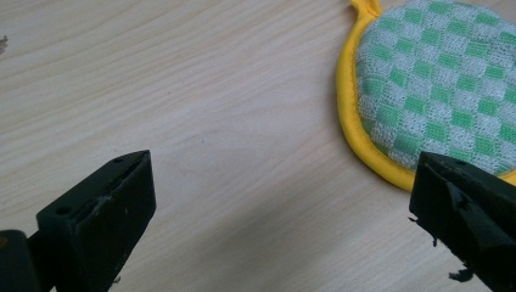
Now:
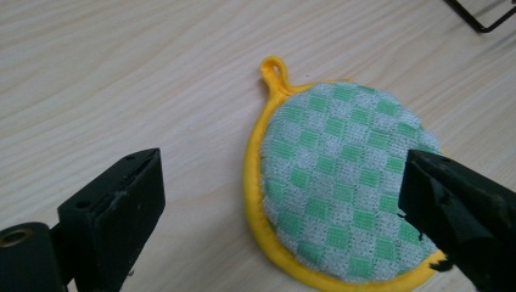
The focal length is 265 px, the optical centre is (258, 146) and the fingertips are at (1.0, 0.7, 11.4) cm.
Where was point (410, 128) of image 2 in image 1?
[514, 37]
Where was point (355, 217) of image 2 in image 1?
[453, 116]
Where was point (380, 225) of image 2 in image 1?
[479, 125]
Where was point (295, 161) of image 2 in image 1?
[393, 64]
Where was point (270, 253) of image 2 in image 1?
[363, 152]
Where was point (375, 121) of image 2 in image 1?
[474, 30]
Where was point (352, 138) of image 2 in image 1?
[449, 46]
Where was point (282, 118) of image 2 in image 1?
[378, 28]
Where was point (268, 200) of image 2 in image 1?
[366, 96]
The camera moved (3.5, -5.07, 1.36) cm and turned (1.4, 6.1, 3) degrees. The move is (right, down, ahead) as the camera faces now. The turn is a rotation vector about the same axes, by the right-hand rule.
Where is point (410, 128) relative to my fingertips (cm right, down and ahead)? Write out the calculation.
In image 1: (514, 37)
Lens distortion: small
Corrected for the turn = (514, 37) rotated by (-1.4, -6.1, -3) degrees = (457, 42)
Shift in y = 42 - 128 = -86 px
Pixels from centre = 42 - 146 = -104 px
Depth = (focal length * move down - pixels from centre * move ahead) / shift = (265 * (-5.07) - (-104) * 1.36) / (-86) = (-1343.55 - (-141.44)) / (-86) = -1202.11 / (-86) = 14.0 cm
Right of the camera = (x - centre x) * depth / focal length = (410 - 258) * 14.0 / 265 = 8.0 cm
Down from the camera = (y - centre y) * depth / focal length = (128 - 146) * 14.0 / 265 = -1.0 cm
From the fingertips = (right, down, depth) - fingertips = (8.0, -1.0, 14.0) - (1.0, 0.7, 11.4) = (7.0, -1.7, 2.6) cm
Between the fingers? no
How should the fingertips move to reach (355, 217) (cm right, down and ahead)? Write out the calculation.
In image 1: (453, 116)
Lens distortion: small
Corrected for the turn = (453, 116) rotated by (-1.4, -6.1, -3) degrees = (411, 116)
Shift in y = 116 - 217 = -101 px
Pixels from centre = 116 - 146 = -30 px
Depth = (focal length * move down - pixels from centre * move ahead) / shift = (265 * (-5.07) - (-30) * 1.36) / (-101) = (-1343.55 - (-40.8)) / (-101) = -1302.75 / (-101) = 12.9 cm
Right of the camera = (x - centre x) * depth / focal length = (355 - 258) * 12.9 / 265 = 4.7 cm
Down from the camera = (y - centre y) * depth / focal length = (217 - 146) * 12.9 / 265 = 3.5 cm
From the fingertips = (right, down, depth) - fingertips = (4.7, 3.5, 12.9) - (1.0, 0.7, 11.4) = (3.7, 2.8, 1.5) cm
Between the fingers? no
